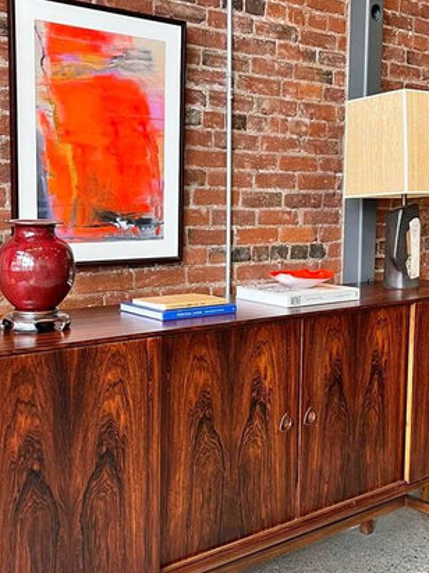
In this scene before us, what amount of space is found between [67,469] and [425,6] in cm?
290

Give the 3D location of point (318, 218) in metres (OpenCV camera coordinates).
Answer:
(0.46, -0.30, 3.36)

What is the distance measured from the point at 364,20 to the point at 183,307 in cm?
178

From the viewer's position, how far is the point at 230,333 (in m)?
2.26

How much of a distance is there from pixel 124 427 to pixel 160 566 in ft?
1.50

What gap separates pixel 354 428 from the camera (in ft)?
8.74

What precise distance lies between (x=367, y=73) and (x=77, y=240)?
159cm

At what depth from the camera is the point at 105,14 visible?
2557mm

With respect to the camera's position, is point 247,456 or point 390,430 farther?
point 390,430

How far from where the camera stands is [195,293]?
2.88 metres

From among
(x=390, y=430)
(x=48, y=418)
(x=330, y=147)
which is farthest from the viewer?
(x=330, y=147)

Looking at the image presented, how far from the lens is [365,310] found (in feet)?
8.65

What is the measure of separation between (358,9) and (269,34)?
539 mm

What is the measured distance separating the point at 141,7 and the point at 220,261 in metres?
0.98

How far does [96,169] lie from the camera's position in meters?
2.60

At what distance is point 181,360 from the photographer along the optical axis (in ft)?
7.12

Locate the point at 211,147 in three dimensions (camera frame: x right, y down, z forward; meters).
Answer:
(-0.01, -0.54, 2.93)

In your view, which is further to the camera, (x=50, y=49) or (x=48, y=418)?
(x=50, y=49)

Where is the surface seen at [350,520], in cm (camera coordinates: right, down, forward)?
(50, 86, 279)

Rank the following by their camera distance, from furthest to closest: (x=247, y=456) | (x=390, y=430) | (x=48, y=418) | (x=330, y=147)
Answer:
1. (x=330, y=147)
2. (x=390, y=430)
3. (x=247, y=456)
4. (x=48, y=418)

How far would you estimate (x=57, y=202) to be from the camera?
251cm

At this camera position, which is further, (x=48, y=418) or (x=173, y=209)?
(x=173, y=209)

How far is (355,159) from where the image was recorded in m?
3.22
